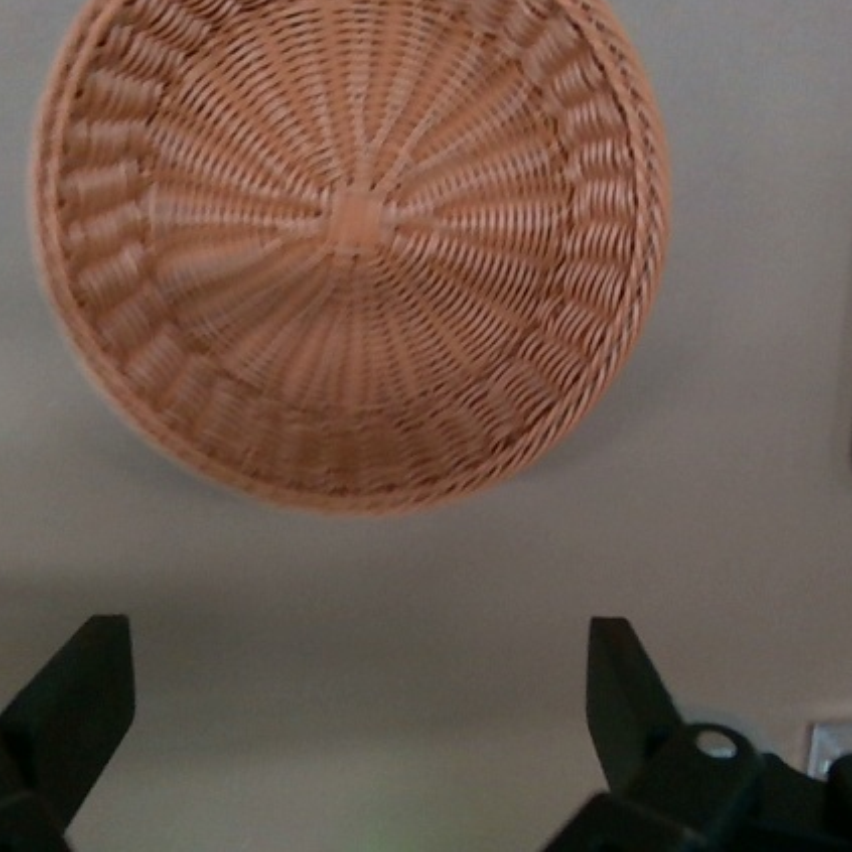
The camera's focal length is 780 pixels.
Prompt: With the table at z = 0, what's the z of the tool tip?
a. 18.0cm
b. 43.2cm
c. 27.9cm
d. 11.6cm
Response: c.

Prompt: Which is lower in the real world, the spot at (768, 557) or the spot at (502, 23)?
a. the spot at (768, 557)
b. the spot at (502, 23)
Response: a.

